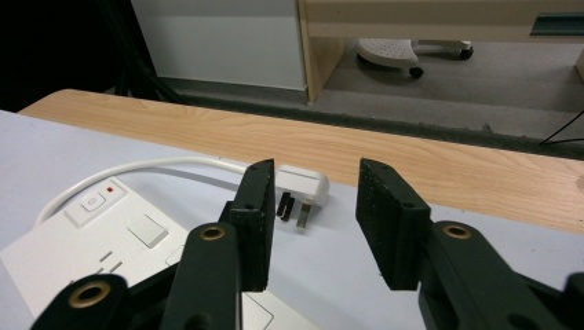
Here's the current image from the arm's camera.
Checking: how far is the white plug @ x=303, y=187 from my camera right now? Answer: 19.6 centimetres.
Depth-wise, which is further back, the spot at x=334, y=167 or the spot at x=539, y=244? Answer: The spot at x=334, y=167.
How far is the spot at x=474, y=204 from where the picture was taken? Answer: 23.3 centimetres.
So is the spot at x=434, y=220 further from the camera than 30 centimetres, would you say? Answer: No.
